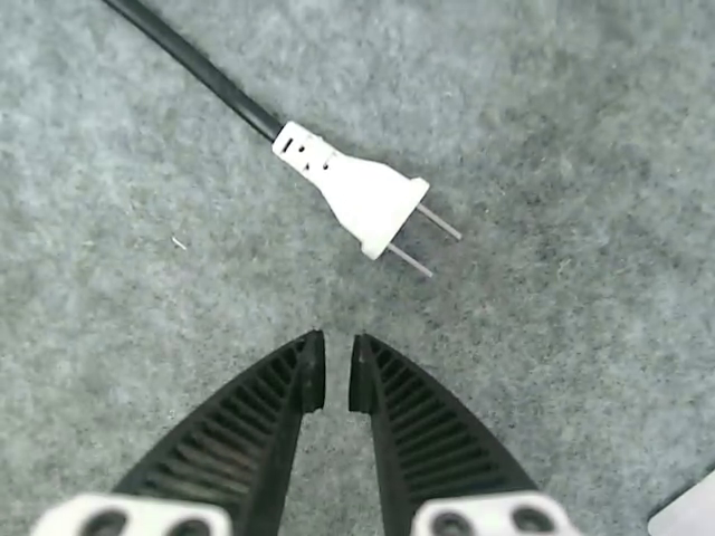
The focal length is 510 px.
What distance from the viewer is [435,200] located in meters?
0.141

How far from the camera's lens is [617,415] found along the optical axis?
15.3cm

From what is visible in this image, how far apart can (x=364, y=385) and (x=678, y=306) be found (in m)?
0.100

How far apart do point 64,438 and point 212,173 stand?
8.4cm

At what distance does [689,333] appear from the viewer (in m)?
0.151

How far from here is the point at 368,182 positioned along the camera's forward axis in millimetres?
127

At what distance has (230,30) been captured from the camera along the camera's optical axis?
0.431 feet

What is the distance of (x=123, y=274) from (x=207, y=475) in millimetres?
72

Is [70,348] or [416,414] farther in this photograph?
[70,348]

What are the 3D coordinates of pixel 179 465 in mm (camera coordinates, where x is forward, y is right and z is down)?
(86, -29, 34)

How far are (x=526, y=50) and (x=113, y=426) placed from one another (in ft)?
0.502

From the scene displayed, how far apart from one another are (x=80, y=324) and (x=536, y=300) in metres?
0.127

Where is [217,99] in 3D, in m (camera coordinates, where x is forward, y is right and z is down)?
(0.133, -0.035, -0.043)

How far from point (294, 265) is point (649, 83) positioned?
4.36 inches

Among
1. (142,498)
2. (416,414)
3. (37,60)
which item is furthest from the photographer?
(37,60)

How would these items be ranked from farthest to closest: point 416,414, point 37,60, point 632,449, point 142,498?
1. point 632,449
2. point 37,60
3. point 416,414
4. point 142,498

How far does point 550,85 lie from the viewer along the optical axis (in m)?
0.139

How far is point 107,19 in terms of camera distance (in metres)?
0.129

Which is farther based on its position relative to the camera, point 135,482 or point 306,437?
point 306,437

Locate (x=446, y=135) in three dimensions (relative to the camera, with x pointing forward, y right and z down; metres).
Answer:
(0.139, 0.026, -0.035)

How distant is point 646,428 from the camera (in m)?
0.154

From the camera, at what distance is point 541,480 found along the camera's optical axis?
15.3cm

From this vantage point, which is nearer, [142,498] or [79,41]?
[142,498]
